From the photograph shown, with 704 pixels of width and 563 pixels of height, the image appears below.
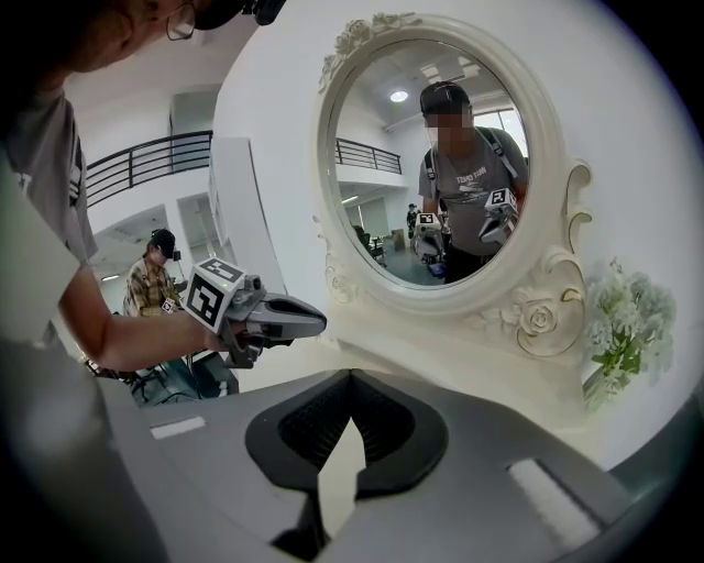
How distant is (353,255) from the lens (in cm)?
46.9

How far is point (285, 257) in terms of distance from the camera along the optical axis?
947mm

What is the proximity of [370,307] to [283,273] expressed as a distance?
32.23 inches

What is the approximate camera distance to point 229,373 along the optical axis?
145.3 cm

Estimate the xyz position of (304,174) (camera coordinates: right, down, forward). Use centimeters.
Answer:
(-16.7, -37.9, 50.1)

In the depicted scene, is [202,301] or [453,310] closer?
[202,301]

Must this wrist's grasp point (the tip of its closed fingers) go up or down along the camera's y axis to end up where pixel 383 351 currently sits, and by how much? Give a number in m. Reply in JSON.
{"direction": "down", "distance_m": 0.096}

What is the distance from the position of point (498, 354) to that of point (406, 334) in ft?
0.68

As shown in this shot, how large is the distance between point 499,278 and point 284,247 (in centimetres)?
95.1

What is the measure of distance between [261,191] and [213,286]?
1.06m

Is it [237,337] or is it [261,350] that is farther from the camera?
[261,350]

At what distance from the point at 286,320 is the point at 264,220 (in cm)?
105.1

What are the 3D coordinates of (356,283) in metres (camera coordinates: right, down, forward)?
(0.014, -0.002, 0.504)

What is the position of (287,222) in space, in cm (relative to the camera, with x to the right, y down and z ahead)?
(-31.1, -29.4, 74.2)

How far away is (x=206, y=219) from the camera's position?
303.8cm

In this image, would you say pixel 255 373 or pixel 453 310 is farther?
pixel 255 373

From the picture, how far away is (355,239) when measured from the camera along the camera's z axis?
491 mm

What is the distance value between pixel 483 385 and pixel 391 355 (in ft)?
0.60

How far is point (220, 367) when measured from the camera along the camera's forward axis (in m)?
1.53

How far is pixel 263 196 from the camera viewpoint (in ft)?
2.97

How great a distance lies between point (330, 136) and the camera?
37.2 cm

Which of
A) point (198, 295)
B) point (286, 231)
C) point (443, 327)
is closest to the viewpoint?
point (198, 295)

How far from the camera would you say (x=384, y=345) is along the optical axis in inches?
14.29

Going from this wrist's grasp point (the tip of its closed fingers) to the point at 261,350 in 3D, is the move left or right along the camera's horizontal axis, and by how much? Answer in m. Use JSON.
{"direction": "left", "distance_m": 0.137}

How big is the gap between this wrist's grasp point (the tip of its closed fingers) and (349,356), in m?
0.41

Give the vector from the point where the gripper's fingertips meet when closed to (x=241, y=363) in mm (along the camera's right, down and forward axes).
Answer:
(-167, 72, 111)

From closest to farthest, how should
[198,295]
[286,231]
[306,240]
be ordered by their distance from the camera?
[198,295] → [306,240] → [286,231]
